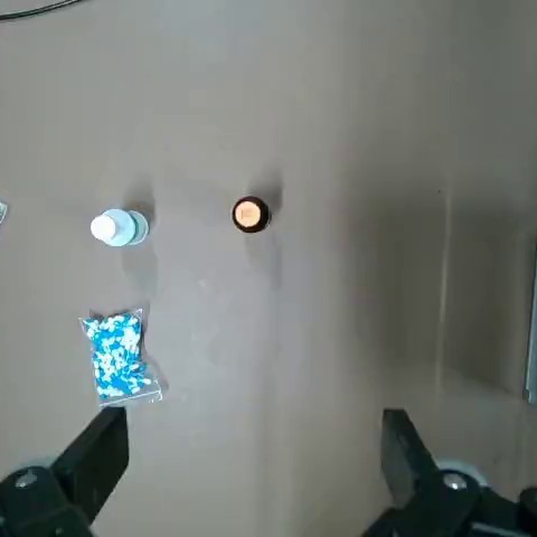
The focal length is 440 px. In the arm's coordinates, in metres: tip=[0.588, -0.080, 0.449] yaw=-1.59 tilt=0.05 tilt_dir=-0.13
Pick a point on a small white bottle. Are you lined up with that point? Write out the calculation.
Small white bottle: pixel (118, 228)
Going straight down, the gripper lands at: (278, 285)
Offset right in the picture ≈ -0.190 m
Offset up in the picture ≈ 0.077 m
Picture right, in the arm's axes = (cos(yaw), sin(yaw)) = (cos(-1.59), sin(-1.59)) = (-0.019, -1.000)
Picture up, in the arm's axes = (-sin(yaw), cos(yaw)) = (1.000, -0.019)
Move = offset right × picture right + offset up × picture up = -0.190 × (-0.019, -1.000) + 0.077 × (1.000, -0.019) = (0.081, 0.189) m
Goal = tip + move = (0.588, -0.080) + (0.081, 0.189) = (0.669, 0.109) m
Length of the move = √(0.081² + 0.189²) = 0.206 m
Lined up (within 0.02 m)? 0.206 ≥ 0.02, so no
